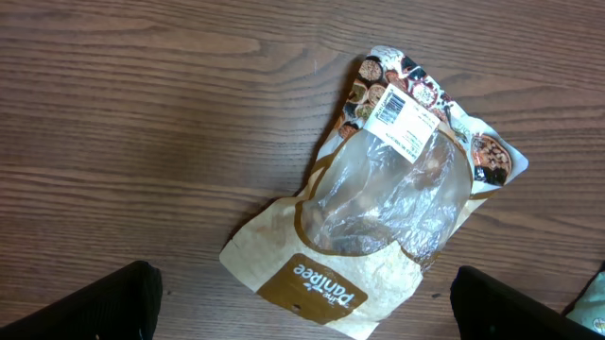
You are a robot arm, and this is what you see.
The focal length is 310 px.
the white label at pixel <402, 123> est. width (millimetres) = 44
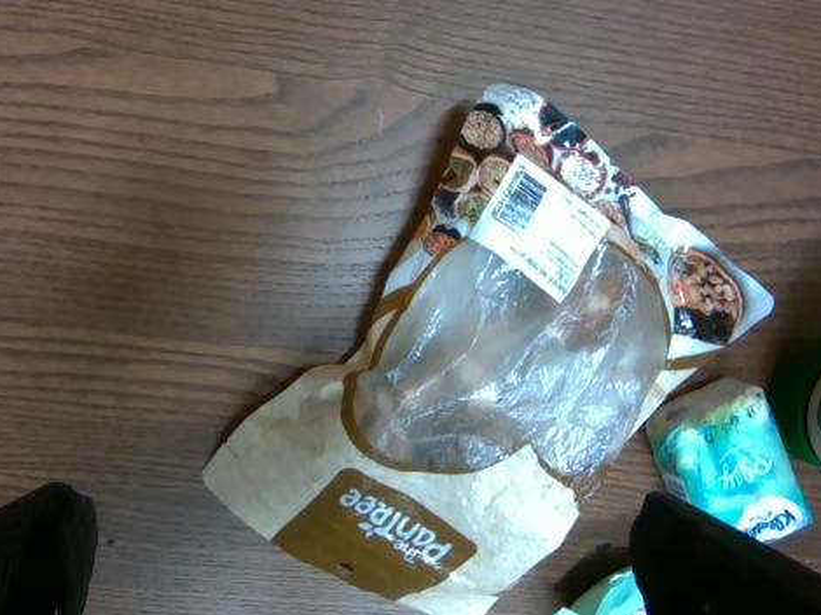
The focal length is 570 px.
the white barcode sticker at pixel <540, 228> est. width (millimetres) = 46
